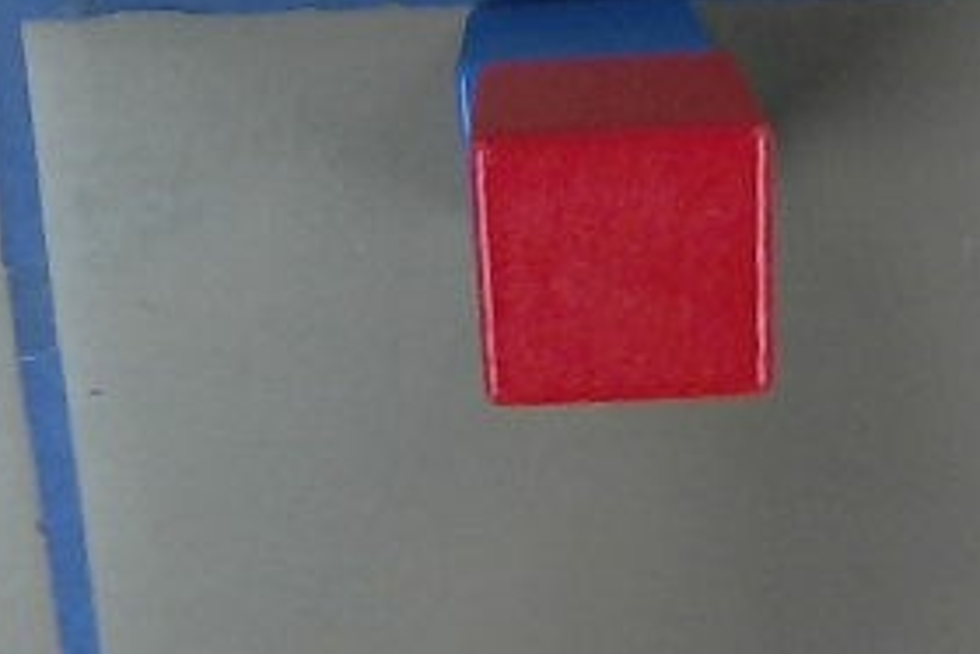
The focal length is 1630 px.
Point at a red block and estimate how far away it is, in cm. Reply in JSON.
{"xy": [624, 169], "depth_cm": 26.3}
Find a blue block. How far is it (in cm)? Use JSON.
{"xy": [638, 26], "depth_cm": 32.7}
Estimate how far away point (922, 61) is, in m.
0.358
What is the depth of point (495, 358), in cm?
27.3
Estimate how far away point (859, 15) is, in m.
0.355
